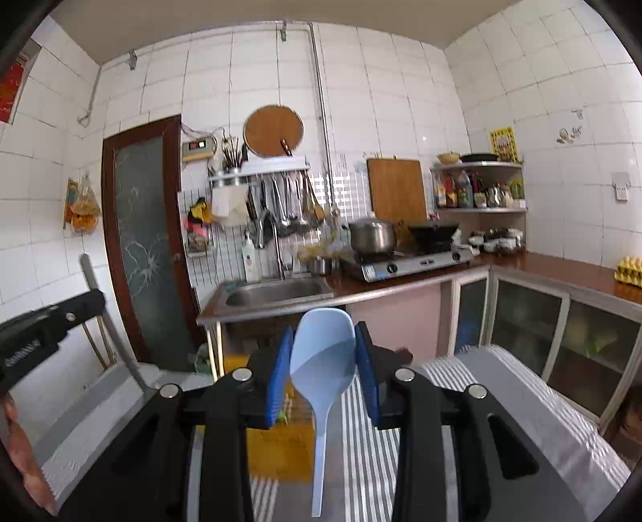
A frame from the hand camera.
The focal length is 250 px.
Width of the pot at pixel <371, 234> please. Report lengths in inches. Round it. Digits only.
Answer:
9
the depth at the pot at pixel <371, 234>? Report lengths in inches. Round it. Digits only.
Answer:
47
